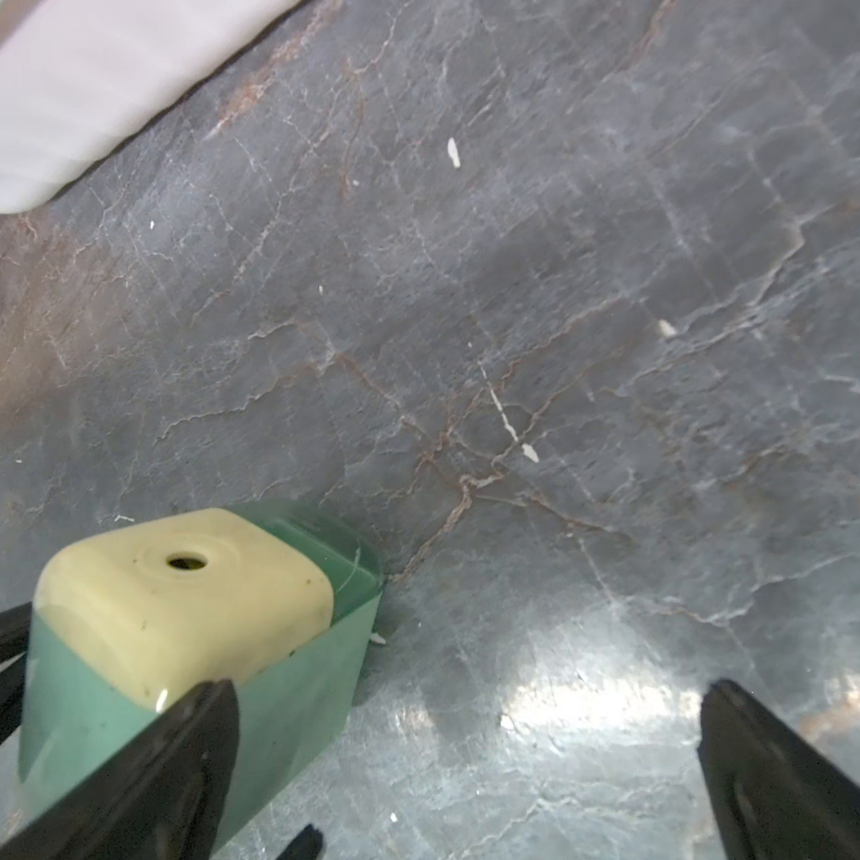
To grab the smooth white tray at [35, 99], do I steer left or right? left
How far forward must the end effector still travel before its fingertips come level with the smooth white tray at [35, 99]? I need it in m. approximately 0.130 meters
